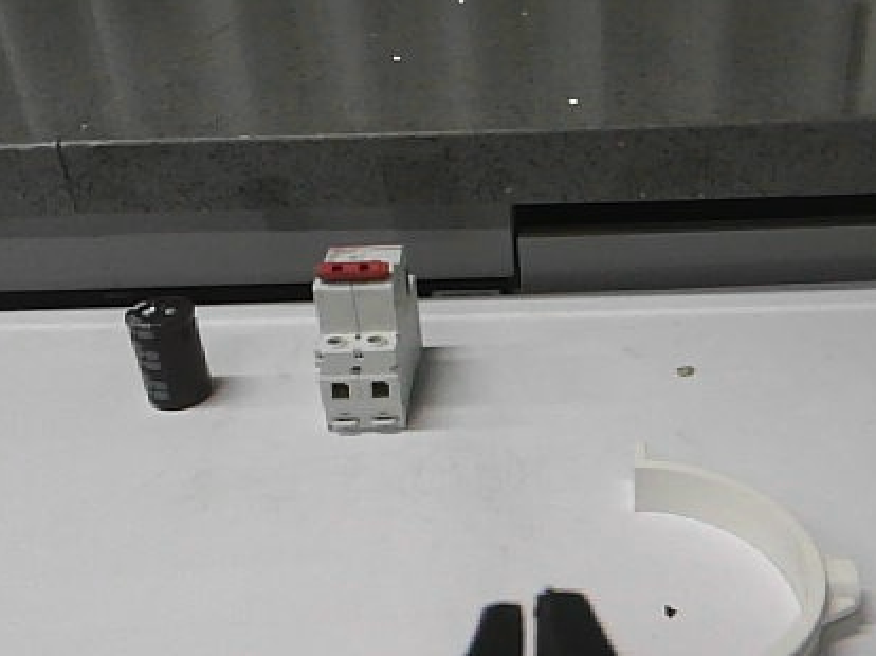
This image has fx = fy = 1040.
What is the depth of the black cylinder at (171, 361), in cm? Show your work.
Real size ≈ 5.1 cm
Edges: (156, 299), (182, 406)
Apparent size = √((182 − 156)² + (406 − 299)²) = 110 px
Distance from the camera = focal length × real size / apparent size = 1040 × 5.1 / 110 = 48.2 cm
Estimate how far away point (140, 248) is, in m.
0.584
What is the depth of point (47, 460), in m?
0.463
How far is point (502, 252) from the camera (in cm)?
58.5
